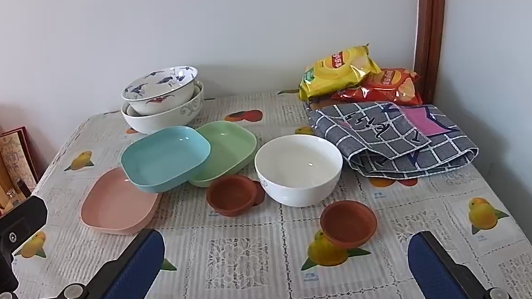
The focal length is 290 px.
Query: If the camera pans steadily, which direction, right or left, keeps the pink plate seen at (113,207) in view the longest?
Result: left
Query: If the robot shifts sideways to the camera's left, does it go away from or toward the pink plate seen at (113,207)?
Result: toward
